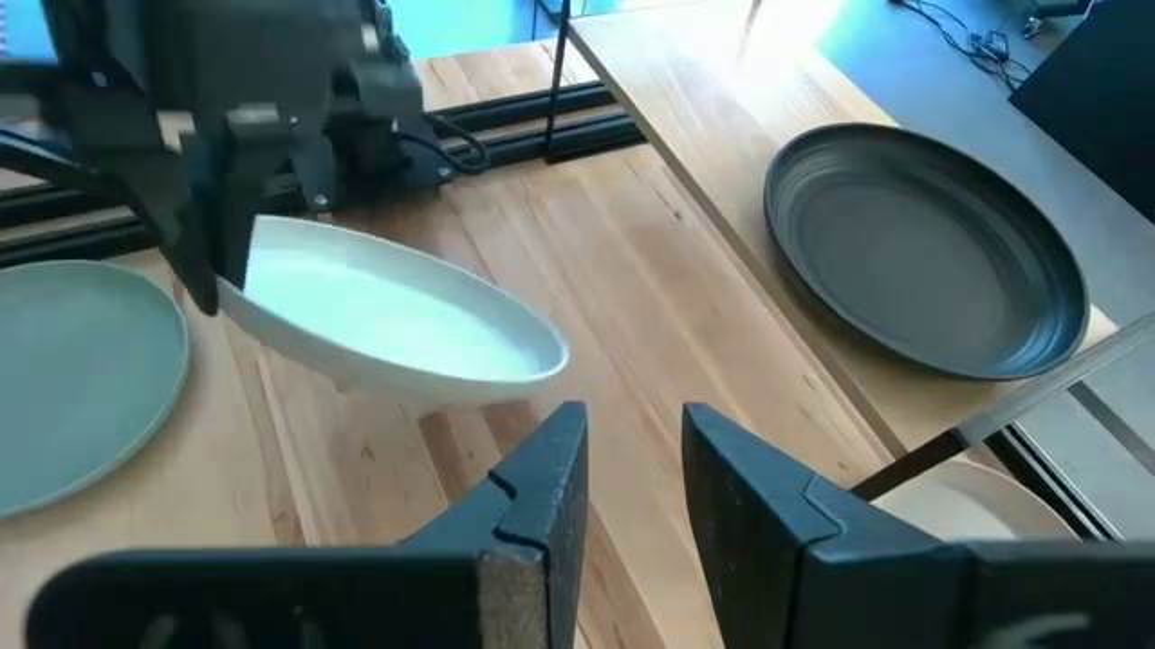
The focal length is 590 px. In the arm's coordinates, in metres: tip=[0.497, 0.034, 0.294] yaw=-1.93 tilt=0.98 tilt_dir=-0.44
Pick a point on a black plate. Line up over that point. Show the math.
Black plate: at (921, 244)
Going straight down, the gripper lands at: (551, 643)
Offset right in the image ≈ 0.221 m
Offset up in the image ≈ 0.212 m
Image right, in the arm's axes = (cos(yaw), sin(yaw)) = (cos(-1.93), sin(-1.93)) = (-0.352, -0.936)
Image up, in the arm's axes = (-sin(yaw), cos(yaw)) = (0.936, -0.352)
Move = offset right × image right + offset up × image up = 0.221 × (-0.352, -0.936) + 0.212 × (0.936, -0.352) = (0.121, -0.281) m
Target = tip + move = (0.497, 0.034) + (0.121, -0.281) = (0.618, -0.247) m
Distance to move = √(0.121² + (-0.281)²) = 0.306 m
Already lined up (within 0.02 m)? 0.306 ≥ 0.02, so no
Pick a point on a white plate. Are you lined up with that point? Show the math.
White plate: at (401, 329)
Going straight down, the gripper lands at: (551, 643)
Offset right in the image ≈ -0.098 m
Offset up in the image ≈ 0.146 m
Image right, in the arm's axes = (cos(yaw), sin(yaw)) = (cos(-1.93), sin(-1.93)) = (-0.352, -0.936)
Image up, in the arm's axes = (-sin(yaw), cos(yaw)) = (0.936, -0.352)
Move = offset right × image right + offset up × image up = -0.098 × (-0.352, -0.936) + 0.146 × (0.936, -0.352) = (0.171, 0.040) m
Target = tip + move = (0.497, 0.034) + (0.171, 0.040) = (0.668, 0.074) m
Distance to move = √(0.171² + 0.040²) = 0.176 m
Lined up (within 0.02 m)? 0.176 ≥ 0.02, so no
